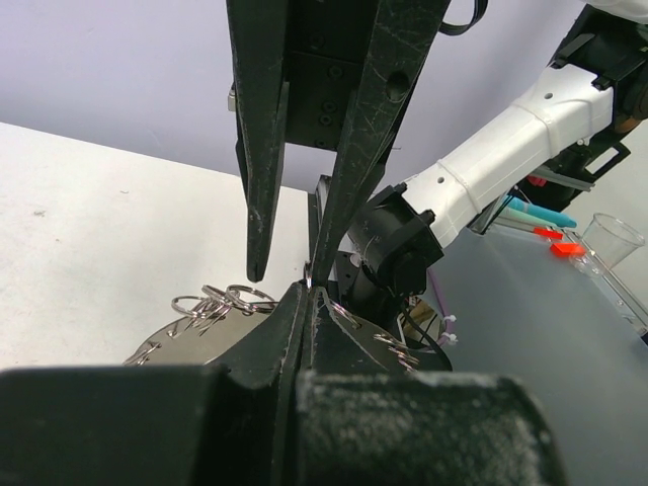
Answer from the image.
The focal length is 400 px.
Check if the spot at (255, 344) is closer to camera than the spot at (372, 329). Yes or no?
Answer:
yes
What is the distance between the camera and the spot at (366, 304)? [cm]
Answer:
43.7cm
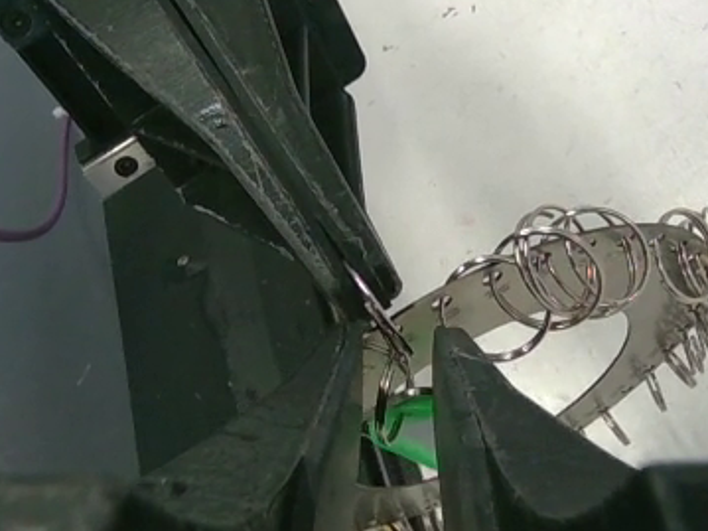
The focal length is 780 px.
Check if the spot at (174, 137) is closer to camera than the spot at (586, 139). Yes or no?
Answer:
yes
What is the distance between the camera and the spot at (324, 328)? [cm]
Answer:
41.9cm
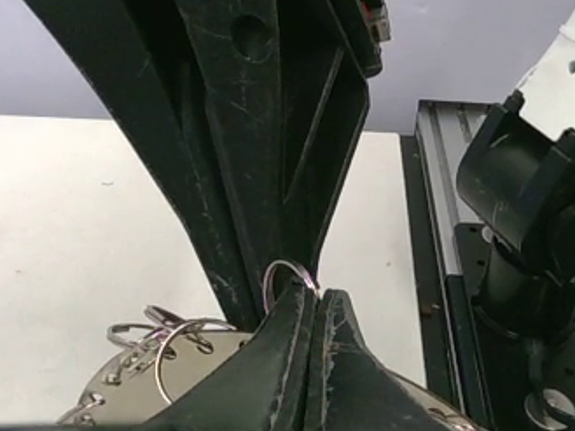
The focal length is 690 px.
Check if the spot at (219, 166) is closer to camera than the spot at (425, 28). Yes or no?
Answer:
yes
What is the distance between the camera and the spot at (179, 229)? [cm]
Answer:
53.6cm
